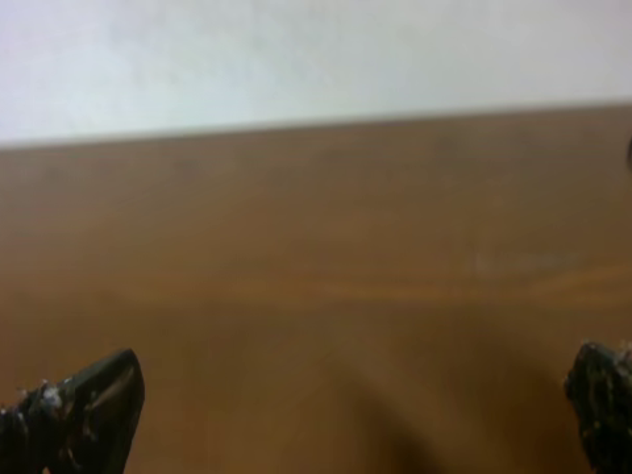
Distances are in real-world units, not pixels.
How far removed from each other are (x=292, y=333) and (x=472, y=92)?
1.342 ft

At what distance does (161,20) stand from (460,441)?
58.1 cm

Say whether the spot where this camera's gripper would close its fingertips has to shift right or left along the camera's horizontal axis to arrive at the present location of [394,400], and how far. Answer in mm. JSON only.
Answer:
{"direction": "right", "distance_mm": 40}

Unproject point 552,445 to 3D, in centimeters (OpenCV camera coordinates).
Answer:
(12.3, 10.9, 21.3)

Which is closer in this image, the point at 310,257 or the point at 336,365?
the point at 336,365

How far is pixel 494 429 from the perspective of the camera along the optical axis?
225mm

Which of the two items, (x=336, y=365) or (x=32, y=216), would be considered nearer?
(x=336, y=365)

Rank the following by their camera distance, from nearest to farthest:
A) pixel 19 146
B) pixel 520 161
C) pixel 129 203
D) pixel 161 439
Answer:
pixel 161 439
pixel 520 161
pixel 129 203
pixel 19 146

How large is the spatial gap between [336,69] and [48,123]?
45.9 cm

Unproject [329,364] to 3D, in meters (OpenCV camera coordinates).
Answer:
(0.010, 0.083, 0.279)

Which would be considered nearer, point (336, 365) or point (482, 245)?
point (336, 365)

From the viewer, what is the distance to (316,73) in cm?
56.1

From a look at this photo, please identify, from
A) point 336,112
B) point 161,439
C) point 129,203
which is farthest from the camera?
point 336,112

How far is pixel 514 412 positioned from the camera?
0.230 meters

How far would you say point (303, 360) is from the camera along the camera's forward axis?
0.286 meters

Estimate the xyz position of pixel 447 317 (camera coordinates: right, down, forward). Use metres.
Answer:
(0.092, 0.056, 0.291)

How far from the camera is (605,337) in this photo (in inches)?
10.07

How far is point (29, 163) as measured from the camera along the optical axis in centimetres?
65.7

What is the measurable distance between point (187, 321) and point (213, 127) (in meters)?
0.381

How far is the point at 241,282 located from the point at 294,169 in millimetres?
191

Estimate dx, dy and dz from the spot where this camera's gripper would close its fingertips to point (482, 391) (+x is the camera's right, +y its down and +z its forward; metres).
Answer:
(0.091, 0.057, 0.149)

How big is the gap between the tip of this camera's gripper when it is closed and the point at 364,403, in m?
0.172

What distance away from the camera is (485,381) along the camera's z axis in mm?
249

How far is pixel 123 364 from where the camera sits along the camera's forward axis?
0.091 m

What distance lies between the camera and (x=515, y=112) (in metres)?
0.532

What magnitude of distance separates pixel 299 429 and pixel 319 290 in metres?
0.114

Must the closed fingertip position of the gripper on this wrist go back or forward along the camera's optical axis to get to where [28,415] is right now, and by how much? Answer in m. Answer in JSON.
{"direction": "back", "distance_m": 0.025}
